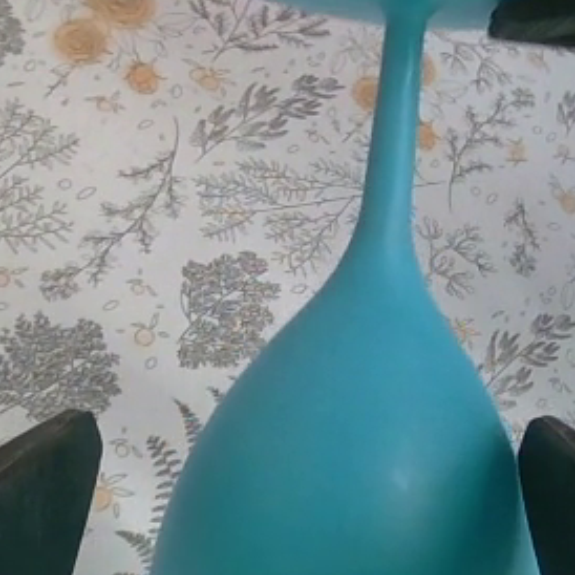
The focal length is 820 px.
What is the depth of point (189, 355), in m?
0.403
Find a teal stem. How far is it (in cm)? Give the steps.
Pixel: (382, 231)
Edges: (381, 252), (394, 15)
Span in pixels = sqrt((394 - 381)^2 + (252 - 15)^2) = 237 px
True span ≈ 4.4 cm
Depth = focal length * true span / span in pixels = 820 * 4.4 / 237 = 15.2 cm
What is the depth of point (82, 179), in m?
0.420
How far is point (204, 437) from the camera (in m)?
0.153
